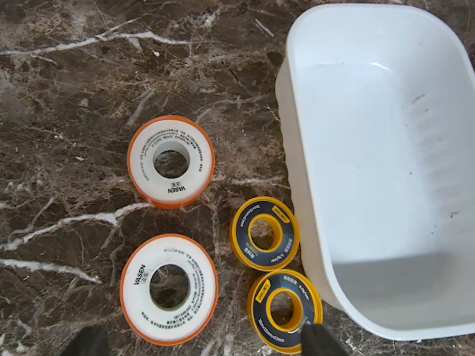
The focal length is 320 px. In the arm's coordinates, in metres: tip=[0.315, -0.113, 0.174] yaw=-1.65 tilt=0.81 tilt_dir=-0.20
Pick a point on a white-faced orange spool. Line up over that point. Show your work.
White-faced orange spool: at (169, 133)
Going straight down, the gripper lands at: (178, 303)
Offset right in the picture ≈ -0.011 m
Offset up in the picture ≈ 0.124 m
Picture right, in the arm's axes = (cos(yaw), sin(yaw)) = (cos(-1.65), sin(-1.65)) = (-0.079, -0.997)
Picture up, in the arm's axes = (-sin(yaw), cos(yaw)) = (0.997, -0.079)
Move = offset right × picture right + offset up × picture up = -0.011 × (-0.079, -0.997) + 0.124 × (0.997, -0.079) = (0.124, 0.001) m
New position = tip + move = (0.315, -0.113) + (0.124, 0.001) = (0.439, -0.112) m
Length of the move = √(0.124² + 0.001²) = 0.124 m
Already lined up (within 0.02 m)? 0.124 ≥ 0.02, so no
